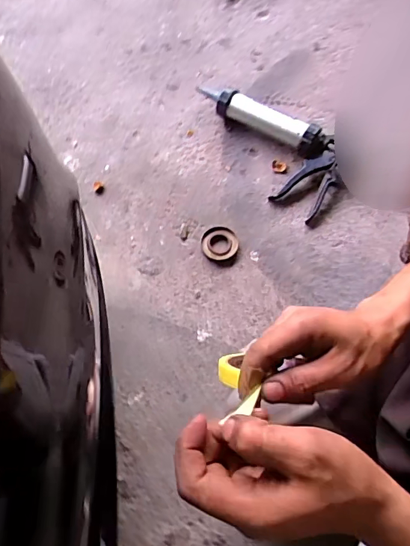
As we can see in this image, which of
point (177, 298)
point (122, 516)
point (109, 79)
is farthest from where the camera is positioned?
point (109, 79)

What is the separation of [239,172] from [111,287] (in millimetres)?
380

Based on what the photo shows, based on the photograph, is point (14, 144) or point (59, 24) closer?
point (14, 144)

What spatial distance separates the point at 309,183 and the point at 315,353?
2.174 feet

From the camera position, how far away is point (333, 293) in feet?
2.78

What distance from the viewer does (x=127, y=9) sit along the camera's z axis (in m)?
1.18

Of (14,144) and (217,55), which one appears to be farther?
(217,55)

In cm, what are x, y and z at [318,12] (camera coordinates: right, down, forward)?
(29.9, -68.4, 113.4)

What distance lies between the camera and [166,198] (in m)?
0.95

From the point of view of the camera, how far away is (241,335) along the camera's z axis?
827mm

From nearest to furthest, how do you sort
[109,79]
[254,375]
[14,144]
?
[254,375] → [14,144] → [109,79]

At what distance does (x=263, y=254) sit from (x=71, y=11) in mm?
911

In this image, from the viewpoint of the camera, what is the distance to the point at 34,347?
23.15 inches

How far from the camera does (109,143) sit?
100.7 cm

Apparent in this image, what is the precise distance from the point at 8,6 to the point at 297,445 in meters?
1.50

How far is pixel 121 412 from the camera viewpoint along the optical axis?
0.78 m

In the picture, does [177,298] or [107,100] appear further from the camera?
[107,100]

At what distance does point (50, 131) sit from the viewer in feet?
3.33

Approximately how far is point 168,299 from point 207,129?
432mm

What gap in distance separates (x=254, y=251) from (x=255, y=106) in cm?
33.9

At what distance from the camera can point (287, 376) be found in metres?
0.33

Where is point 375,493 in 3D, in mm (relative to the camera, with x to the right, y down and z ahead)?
(98, 126, 257)

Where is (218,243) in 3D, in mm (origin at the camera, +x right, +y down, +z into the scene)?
(27, -60, 887)
